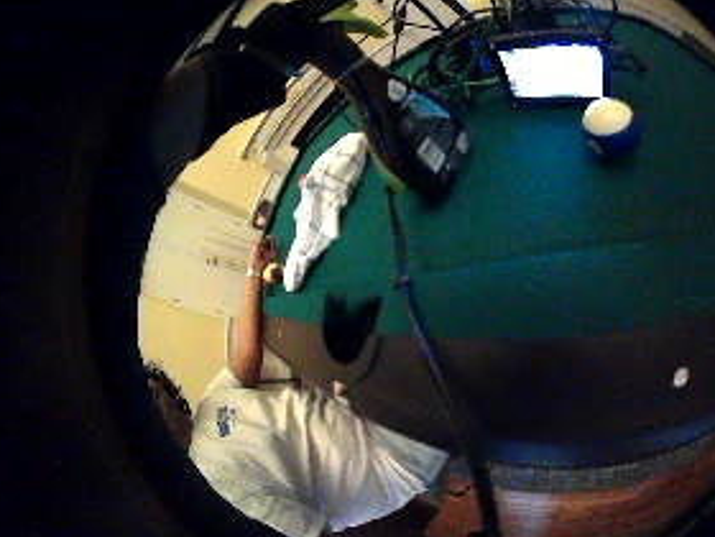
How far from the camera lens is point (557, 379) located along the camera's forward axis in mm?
63

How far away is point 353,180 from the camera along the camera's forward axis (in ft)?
1.266

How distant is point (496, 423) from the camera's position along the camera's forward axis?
8.4 cm

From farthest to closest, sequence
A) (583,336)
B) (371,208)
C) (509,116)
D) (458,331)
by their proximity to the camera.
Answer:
1. (371,208)
2. (509,116)
3. (458,331)
4. (583,336)

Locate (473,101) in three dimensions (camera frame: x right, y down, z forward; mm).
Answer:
(157, -273, 225)

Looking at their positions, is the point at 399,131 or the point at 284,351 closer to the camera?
the point at 399,131

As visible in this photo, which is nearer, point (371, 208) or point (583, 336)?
point (583, 336)

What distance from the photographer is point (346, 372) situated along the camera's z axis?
7.98 inches

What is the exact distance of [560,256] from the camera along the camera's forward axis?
7.5 cm

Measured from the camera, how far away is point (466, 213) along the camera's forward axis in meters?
0.181

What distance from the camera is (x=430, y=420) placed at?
12.1 centimetres

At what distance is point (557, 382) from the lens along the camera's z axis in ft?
0.206

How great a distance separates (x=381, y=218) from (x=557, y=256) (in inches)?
9.27

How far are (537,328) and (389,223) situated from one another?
0.725 ft

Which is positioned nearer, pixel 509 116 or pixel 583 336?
pixel 583 336

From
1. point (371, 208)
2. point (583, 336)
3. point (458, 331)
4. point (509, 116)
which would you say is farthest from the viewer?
point (371, 208)

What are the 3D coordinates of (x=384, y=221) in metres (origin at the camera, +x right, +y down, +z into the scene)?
(0.035, -0.065, 0.283)

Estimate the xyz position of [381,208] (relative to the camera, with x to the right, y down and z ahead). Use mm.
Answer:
(33, -87, 298)

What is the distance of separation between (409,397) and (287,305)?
1.073 ft

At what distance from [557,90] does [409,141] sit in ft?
0.640

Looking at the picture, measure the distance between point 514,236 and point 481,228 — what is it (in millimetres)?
34

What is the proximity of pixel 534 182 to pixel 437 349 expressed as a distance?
168 mm

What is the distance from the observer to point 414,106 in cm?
14.6
